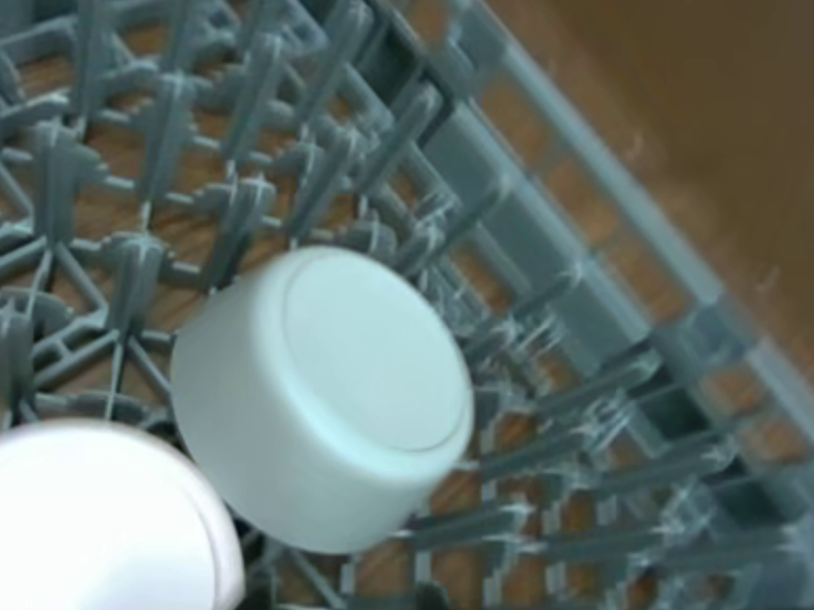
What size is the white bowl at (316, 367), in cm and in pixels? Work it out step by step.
Real size ≈ 9.6 cm
Edge pixels: (219, 294), (424, 500)
Apparent size = √((424 - 219)² + (500 - 294)²) = 291 px
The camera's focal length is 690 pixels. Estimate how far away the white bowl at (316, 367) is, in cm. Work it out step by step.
Distance from the camera = focal length × real size / apparent size = 690 × 9.6 / 291 = 22.8 cm
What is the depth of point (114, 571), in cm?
19.2
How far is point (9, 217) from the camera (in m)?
0.30
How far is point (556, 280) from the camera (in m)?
0.36
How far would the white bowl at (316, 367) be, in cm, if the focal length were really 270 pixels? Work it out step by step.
Distance from the camera = focal length × real size / apparent size = 270 × 9.6 / 291 = 8.9 cm
